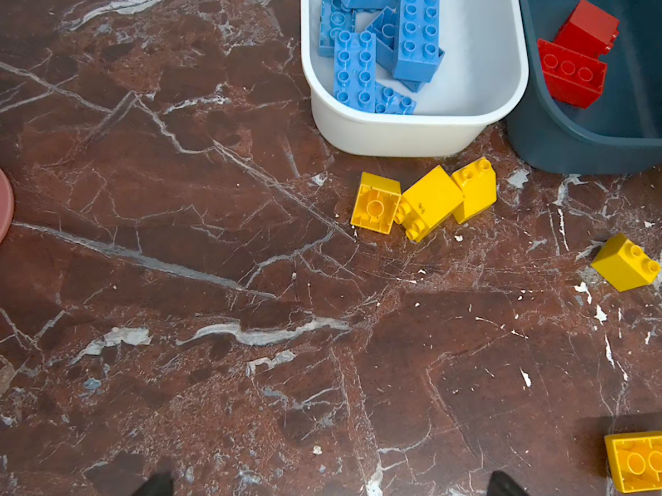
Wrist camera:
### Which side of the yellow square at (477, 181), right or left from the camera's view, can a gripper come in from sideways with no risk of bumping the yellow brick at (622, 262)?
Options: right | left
left

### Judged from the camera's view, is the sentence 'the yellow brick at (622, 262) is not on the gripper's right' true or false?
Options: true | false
false

